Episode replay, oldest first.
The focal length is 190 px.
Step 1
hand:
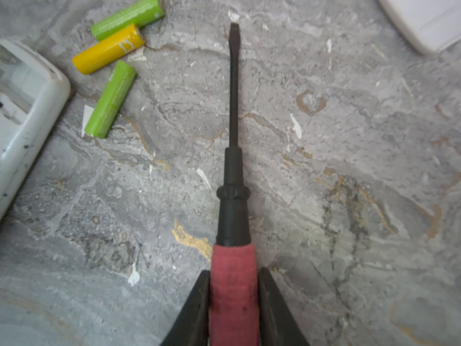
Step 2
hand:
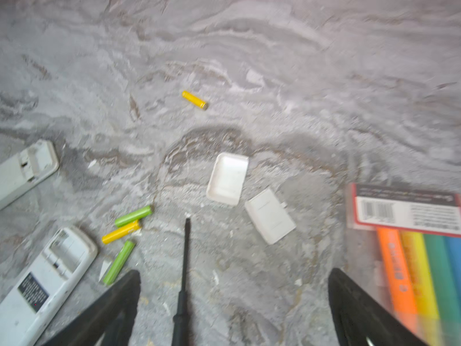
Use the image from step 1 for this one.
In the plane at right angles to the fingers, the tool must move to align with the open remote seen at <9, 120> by 12.4 cm left and 6.2 cm up.
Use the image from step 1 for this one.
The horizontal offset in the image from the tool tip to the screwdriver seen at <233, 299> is 0.1 cm right.
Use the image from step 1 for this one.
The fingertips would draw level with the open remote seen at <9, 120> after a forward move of 4.8 cm.
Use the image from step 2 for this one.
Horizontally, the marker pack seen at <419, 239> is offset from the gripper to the right.
